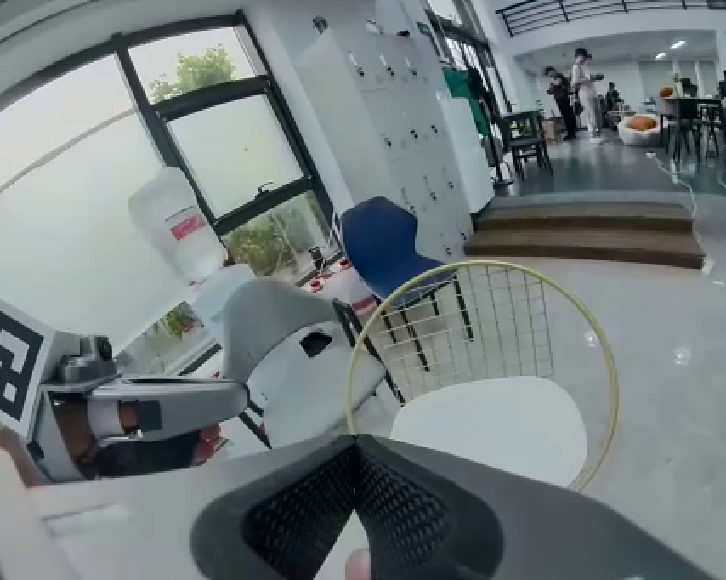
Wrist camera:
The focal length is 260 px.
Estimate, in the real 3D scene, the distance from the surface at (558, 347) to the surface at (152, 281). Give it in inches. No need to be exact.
roughly 87 in
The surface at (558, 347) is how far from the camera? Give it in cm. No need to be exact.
roughly 100 cm
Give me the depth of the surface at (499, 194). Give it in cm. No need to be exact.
roughly 235 cm
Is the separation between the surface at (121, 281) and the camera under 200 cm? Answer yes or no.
yes
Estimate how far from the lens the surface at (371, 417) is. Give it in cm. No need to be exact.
roughly 112 cm
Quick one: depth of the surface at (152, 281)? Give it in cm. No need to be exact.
roughly 129 cm
